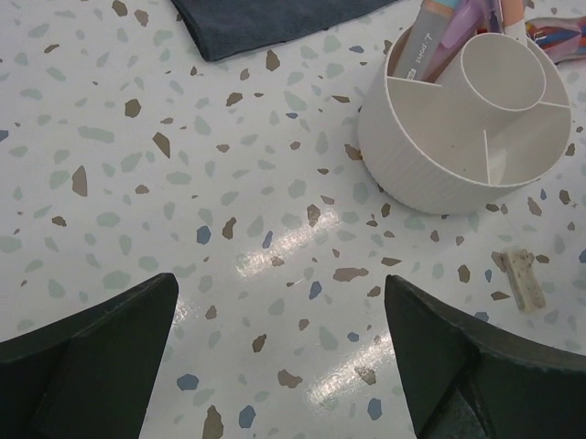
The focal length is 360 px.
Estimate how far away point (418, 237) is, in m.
0.324
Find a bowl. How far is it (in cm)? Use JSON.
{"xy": [412, 155], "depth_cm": 24.6}
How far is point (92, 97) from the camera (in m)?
0.315
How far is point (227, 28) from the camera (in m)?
0.329
